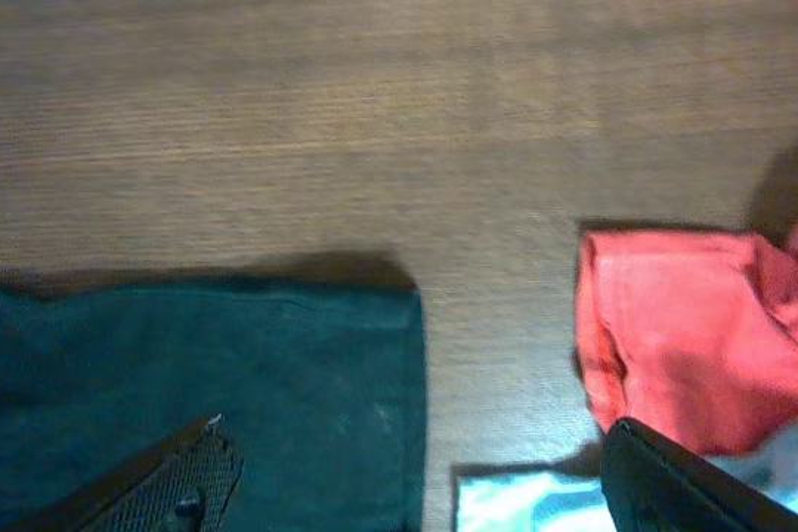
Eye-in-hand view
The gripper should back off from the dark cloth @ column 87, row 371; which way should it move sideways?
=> right
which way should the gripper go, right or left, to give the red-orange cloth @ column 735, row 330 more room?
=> left
